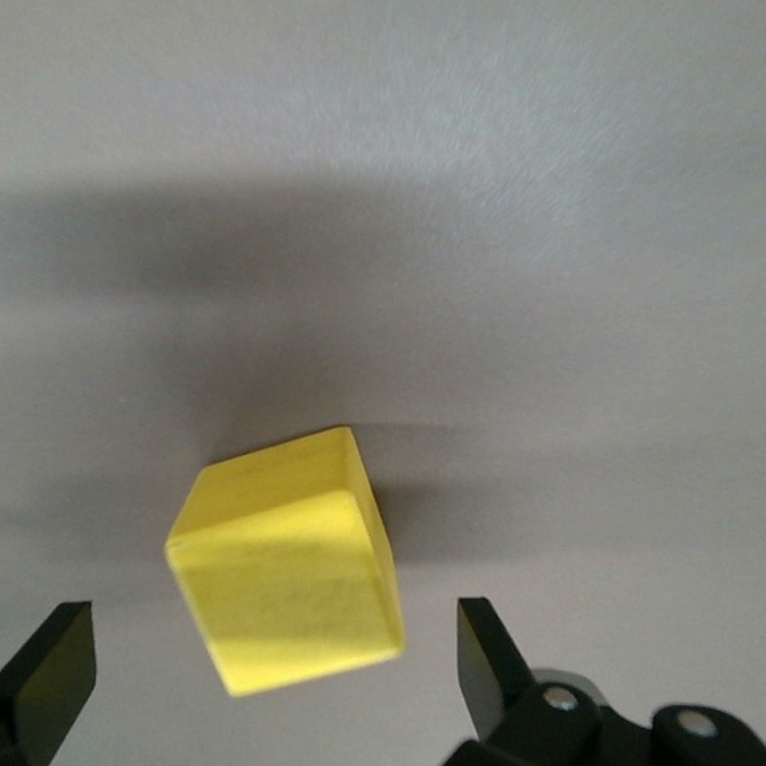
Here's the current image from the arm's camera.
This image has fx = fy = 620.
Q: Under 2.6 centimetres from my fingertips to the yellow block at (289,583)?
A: Yes
